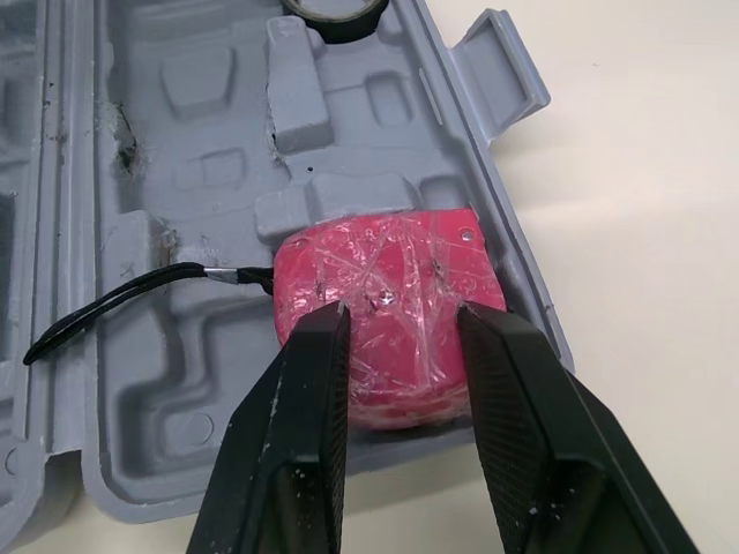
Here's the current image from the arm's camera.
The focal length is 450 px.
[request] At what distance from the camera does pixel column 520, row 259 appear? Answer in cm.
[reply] 12cm.
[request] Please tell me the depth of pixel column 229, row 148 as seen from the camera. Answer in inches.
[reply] 6in.
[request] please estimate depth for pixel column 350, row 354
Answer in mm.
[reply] 100mm.
